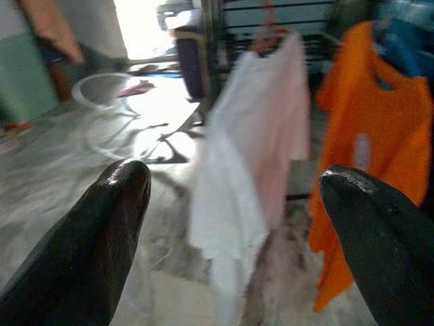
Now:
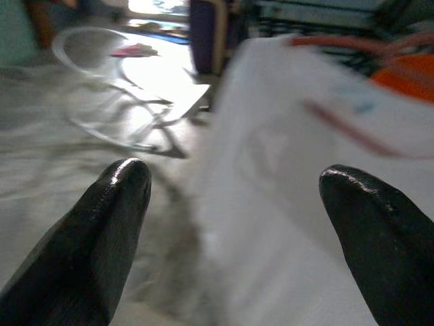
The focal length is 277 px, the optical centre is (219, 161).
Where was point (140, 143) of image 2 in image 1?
[149, 157]
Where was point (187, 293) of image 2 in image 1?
[197, 261]
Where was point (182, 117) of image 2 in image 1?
[180, 131]
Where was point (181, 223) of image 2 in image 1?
[187, 211]
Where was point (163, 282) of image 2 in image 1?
[177, 255]
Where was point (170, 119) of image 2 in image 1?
[169, 131]
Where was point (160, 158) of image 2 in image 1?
[166, 166]
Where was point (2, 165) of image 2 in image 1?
[43, 189]
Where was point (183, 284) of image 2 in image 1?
[193, 256]
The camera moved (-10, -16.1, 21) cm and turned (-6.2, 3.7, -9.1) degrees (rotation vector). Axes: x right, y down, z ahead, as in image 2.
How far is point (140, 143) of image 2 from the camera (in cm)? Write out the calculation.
In image 1: (149, 157)
Lens distortion: small
With the camera's turn undone = (149, 157) rotated by (6.2, -3.7, 9.1) degrees = (133, 114)
Shift in y = 114 - 143 = -29 px
Pixels from centre = 114 - 161 = -47 px
Depth = (focal length * move down - pixels from centre * move ahead) / shift = (277 * (-16.1) - (-47) * 21) / (-29) = (-4459.7 - (-987)) / (-29) = -3472.7 / (-29) = 119.7 cm
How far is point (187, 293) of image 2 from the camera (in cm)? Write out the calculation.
In image 1: (197, 261)
Lens distortion: small
With the camera's turn undone = (197, 261) rotated by (6.2, -3.7, 9.1) degrees = (167, 223)
Shift in y = 223 - 293 = -70 px
Pixels from centre = 223 - 161 = 62 px
Depth = (focal length * move down - pixels from centre * move ahead) / shift = (277 * (-16.1) - 62 * 21) / (-70) = (-4459.7 - 1302) / (-70) = -5761.7 / (-70) = 82.3 cm
